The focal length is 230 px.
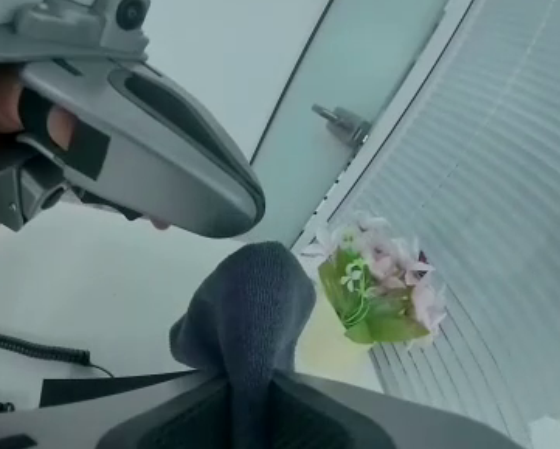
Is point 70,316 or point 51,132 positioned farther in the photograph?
point 70,316

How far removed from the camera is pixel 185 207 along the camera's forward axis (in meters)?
0.082

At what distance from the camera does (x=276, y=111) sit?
4.309 feet

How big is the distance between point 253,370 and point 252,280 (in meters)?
0.039

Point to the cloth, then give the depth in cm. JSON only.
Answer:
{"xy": [245, 306], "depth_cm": 9.7}

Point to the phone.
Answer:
[107,389]

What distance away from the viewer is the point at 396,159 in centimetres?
48.5

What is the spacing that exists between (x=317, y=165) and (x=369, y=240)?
18.80 inches

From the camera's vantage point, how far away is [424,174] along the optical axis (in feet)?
1.369

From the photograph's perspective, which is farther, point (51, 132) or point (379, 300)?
point (379, 300)

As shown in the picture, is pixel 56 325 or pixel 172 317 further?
pixel 172 317

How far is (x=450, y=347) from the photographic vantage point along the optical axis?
0.942 ft

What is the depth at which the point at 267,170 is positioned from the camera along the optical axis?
118.5 centimetres

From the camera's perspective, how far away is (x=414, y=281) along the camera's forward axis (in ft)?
0.836

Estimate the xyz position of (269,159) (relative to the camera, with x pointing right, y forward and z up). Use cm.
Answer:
(-5.3, 120.7, 34.0)

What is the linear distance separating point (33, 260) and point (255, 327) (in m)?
0.320

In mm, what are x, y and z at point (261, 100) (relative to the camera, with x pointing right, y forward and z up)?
(-95, 1297, 724)

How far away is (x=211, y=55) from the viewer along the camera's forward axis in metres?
1.097

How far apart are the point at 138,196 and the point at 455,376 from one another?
42.5cm
